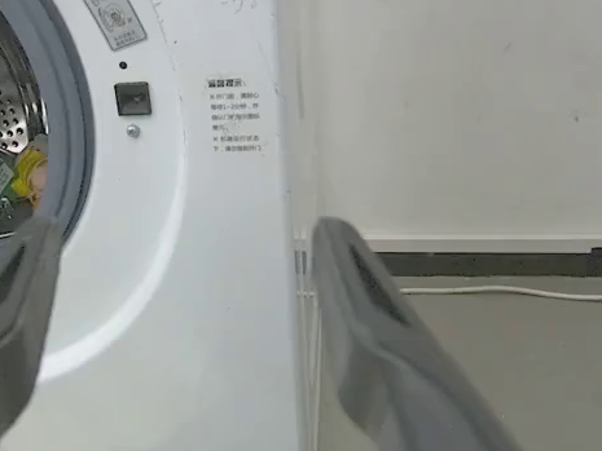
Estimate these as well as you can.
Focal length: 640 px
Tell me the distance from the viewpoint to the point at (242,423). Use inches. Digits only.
19.6
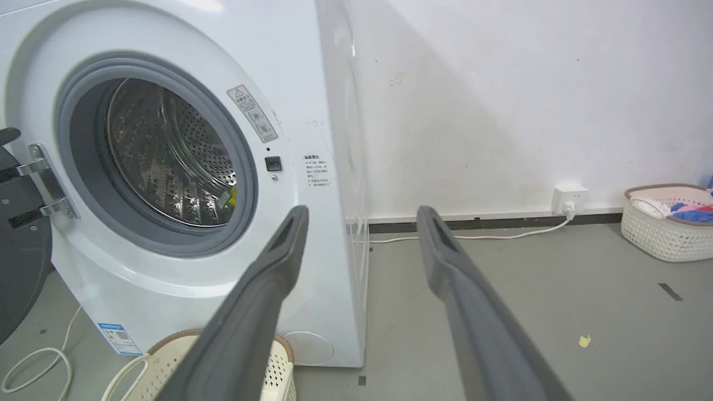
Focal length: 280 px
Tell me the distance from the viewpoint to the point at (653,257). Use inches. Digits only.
30.9
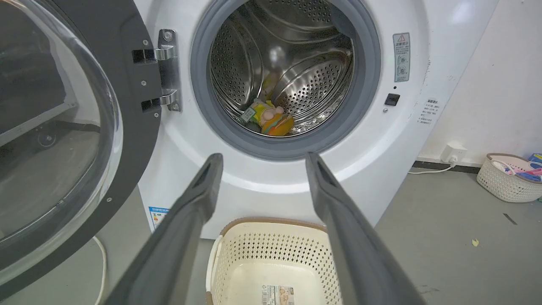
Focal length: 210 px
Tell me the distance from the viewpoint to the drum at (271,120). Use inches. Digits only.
27.4
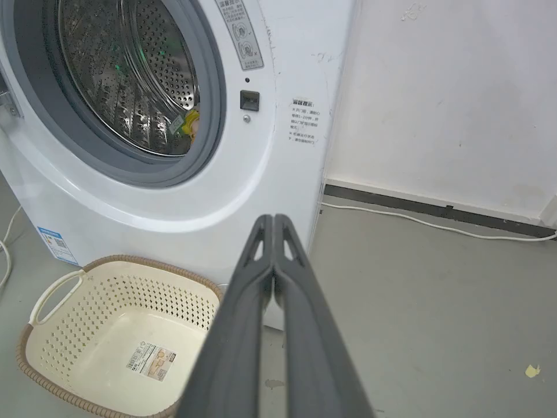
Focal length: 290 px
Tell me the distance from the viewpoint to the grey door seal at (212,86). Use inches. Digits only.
12.9
